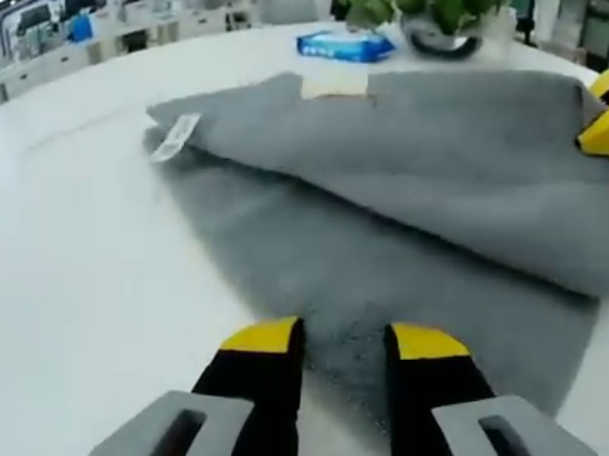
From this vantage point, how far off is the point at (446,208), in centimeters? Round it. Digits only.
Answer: 14
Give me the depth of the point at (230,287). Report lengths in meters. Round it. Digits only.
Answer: 0.15
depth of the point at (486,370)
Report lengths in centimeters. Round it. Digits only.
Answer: 10
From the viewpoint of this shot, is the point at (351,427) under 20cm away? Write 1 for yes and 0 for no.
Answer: 1
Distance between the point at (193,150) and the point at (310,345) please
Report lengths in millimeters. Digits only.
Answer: 188
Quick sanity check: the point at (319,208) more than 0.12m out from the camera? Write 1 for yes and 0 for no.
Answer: 1
